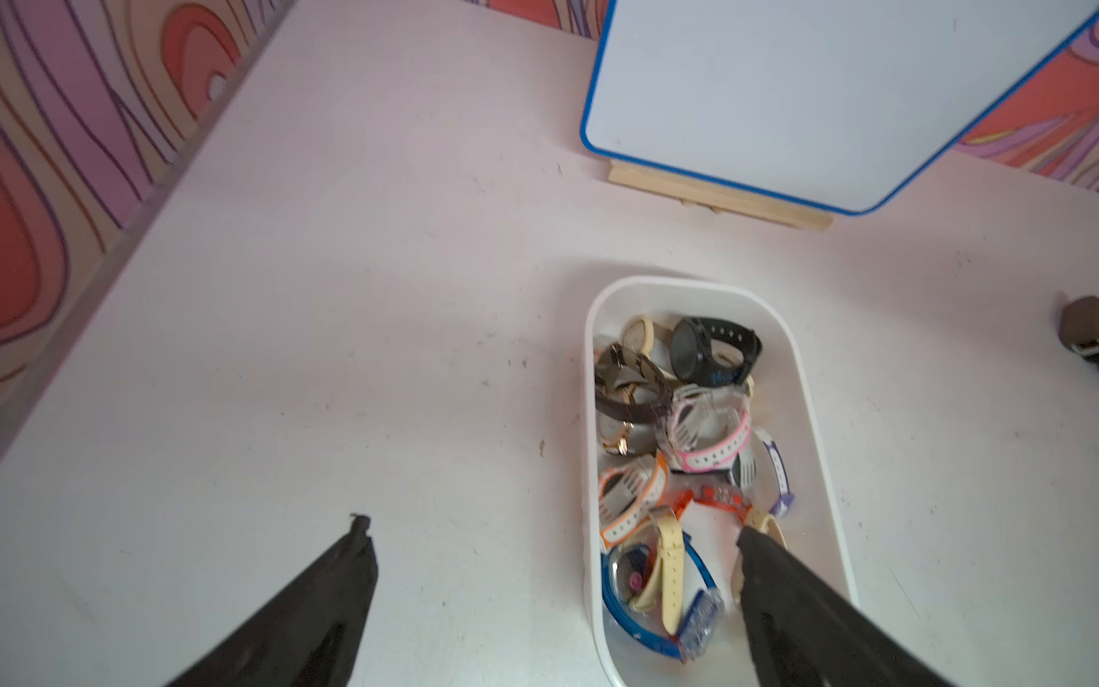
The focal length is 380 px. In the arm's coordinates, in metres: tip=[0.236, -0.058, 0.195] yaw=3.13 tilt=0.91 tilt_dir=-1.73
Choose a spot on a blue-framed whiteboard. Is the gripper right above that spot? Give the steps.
Blue-framed whiteboard: at (803, 101)
Where the gripper would land: (501, 534)
Gap right in the image: about 0.214 m
Gap up in the image: about 0.289 m
Image right, in the arm's axes = (cos(yaw), sin(yaw)) = (cos(3.13), sin(3.13)) = (-1.000, 0.012)
Image up, in the arm's axes = (-sin(yaw), cos(yaw)) = (-0.012, -1.000)
Move = gap right * image right + gap up * image up = 0.214 * (-1.000, 0.012) + 0.289 * (-0.012, -1.000) = (-0.217, -0.286) m
New position = tip + move = (0.236, -0.058) + (-0.217, -0.286) = (0.019, -0.344) m
Distance to move = sqrt((-0.217)^2 + (-0.286)^2) = 0.359 m
Lined up (within 0.02 m)? 0.359 >= 0.02, so no
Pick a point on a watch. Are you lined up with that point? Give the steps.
Watch: at (696, 366)
Where the gripper would land: (501, 534)
Gap right in the image: about 0.135 m
Gap up in the image: about 0.106 m
Image right, in the arm's axes = (cos(yaw), sin(yaw)) = (cos(3.13), sin(3.13)) = (-1.000, 0.012)
Image up, in the arm's axes = (-sin(yaw), cos(yaw)) = (-0.012, -1.000)
Move = gap right * image right + gap up * image up = 0.135 * (-1.000, 0.012) + 0.106 * (-0.012, -1.000) = (-0.136, -0.104) m
New position = tip + move = (0.236, -0.058) + (-0.136, -0.104) = (0.100, -0.162) m
Distance to move = sqrt((-0.136)^2 + (-0.104)^2) = 0.171 m
Lined up (within 0.02 m)? 0.171 >= 0.02, so no
